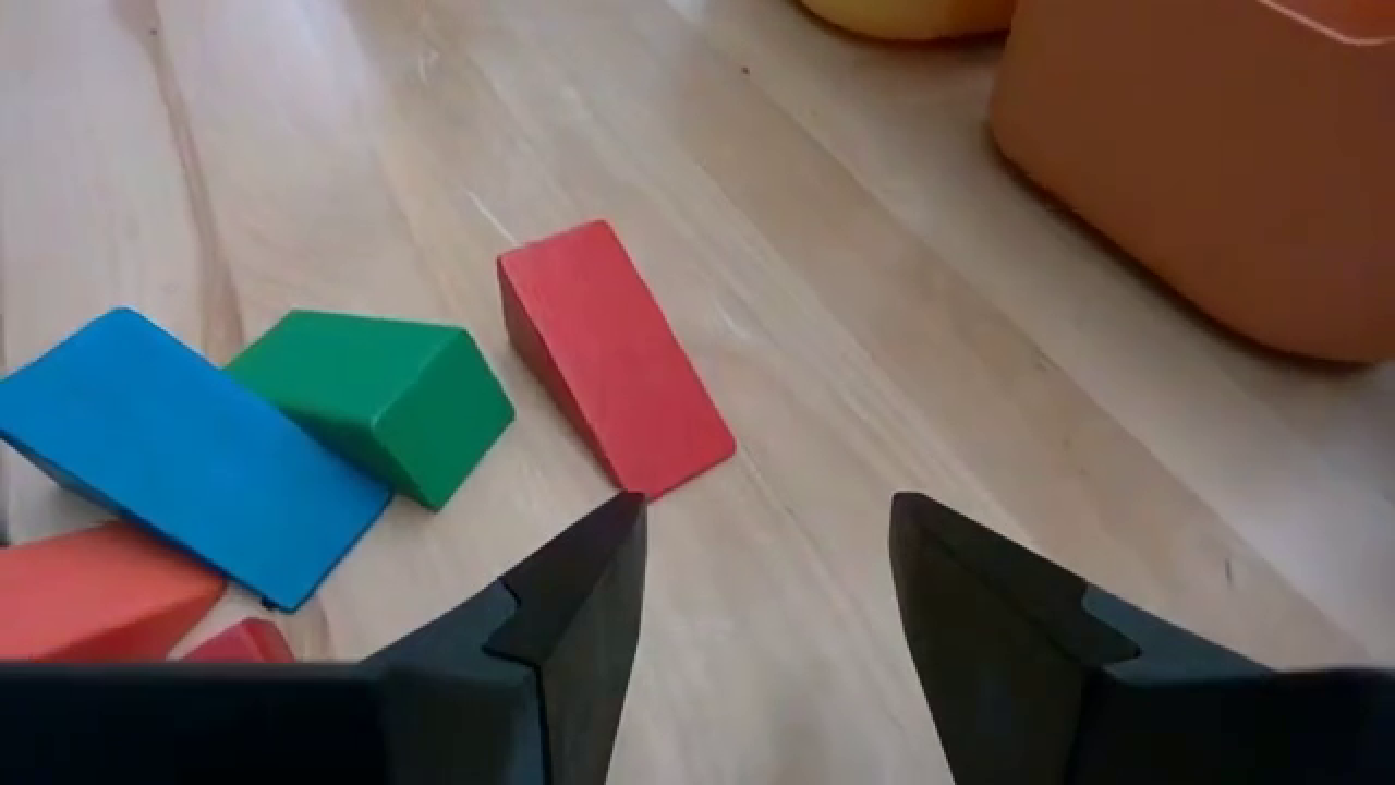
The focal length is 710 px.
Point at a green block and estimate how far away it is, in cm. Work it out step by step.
Location: (384, 384)
Opposite edges: (331, 445), (420, 324)
Size in pixels = sqrt((420 - 331)**2 + (445 - 324)**2) = 150 px
Real size ~ 3.0 cm
Depth = focal length * real size / size in pixels = 710 * 3.0 / 150 = 14.2 cm
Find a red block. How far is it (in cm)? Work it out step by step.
Location: (593, 339)
Opposite edges: (538, 243), (677, 485)
Size in pixels = sqrt((677 - 538)**2 + (485 - 243)**2) = 279 px
Real size ~ 6.4 cm
Depth = focal length * real size / size in pixels = 710 * 6.4 / 279 = 16.3 cm
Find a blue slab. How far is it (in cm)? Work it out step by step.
Location: (127, 417)
Opposite edges: (41, 358), (335, 561)
Size in pixels = sqrt((335 - 41)**2 + (561 - 358)**2) = 357 px
Real size ~ 6.2 cm
Depth = focal length * real size / size in pixels = 710 * 6.2 / 357 = 12.3 cm
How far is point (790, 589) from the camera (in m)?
0.14
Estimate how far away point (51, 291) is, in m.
0.17
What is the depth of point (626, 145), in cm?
23.6
